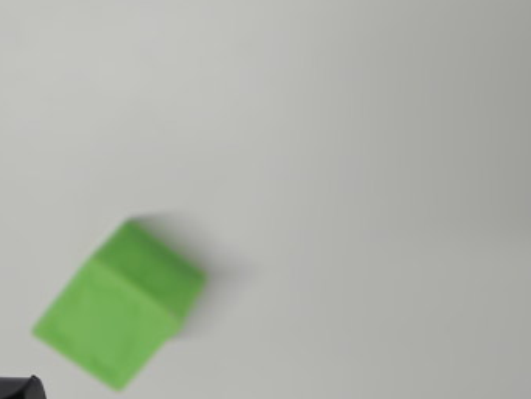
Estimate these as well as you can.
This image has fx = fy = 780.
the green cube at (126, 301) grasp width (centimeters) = 7.3
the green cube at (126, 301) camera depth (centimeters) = 38.9
